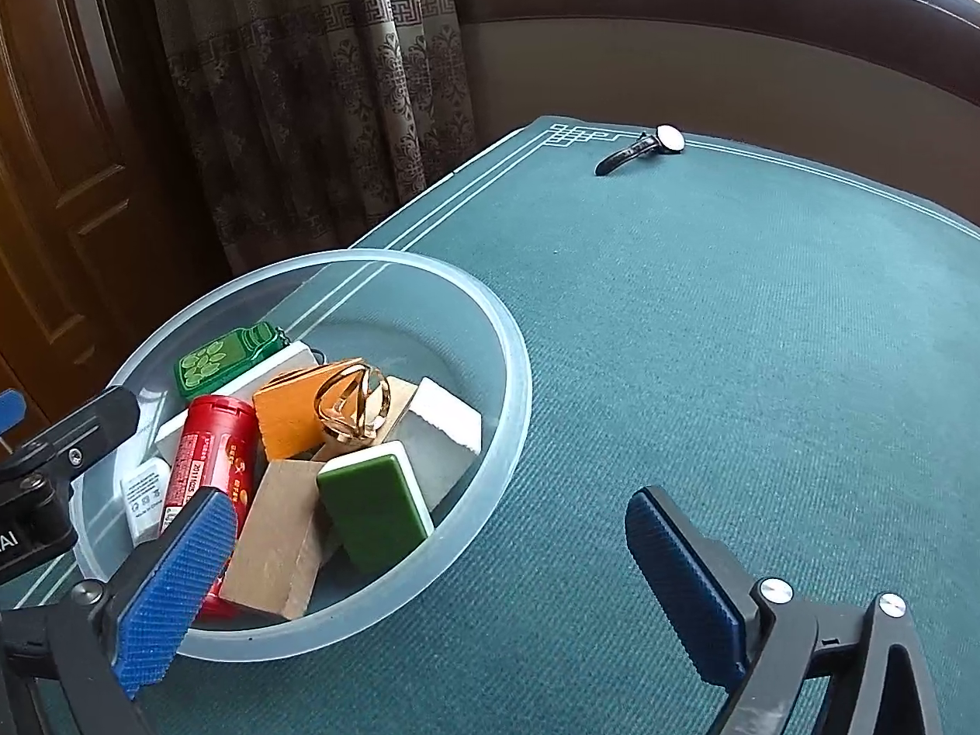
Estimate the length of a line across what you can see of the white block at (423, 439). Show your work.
Physical size: about 3.0 cm
Endpoints: (396, 421), (466, 469)
Size in the image = sqrt((466 - 396)^2 + (469 - 421)^2) = 85 px
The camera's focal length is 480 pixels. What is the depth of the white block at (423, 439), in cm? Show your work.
Distance = focal length * physical size / size in the image = 480 * 3.0 / 85 = 16.9 cm
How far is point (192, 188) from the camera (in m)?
1.028
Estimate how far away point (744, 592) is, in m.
0.063
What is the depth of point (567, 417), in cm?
20.1
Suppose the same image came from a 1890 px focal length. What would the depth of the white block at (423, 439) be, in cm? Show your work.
Distance = focal length * physical size / size in the image = 1890 * 3.0 / 85 = 66.7 cm
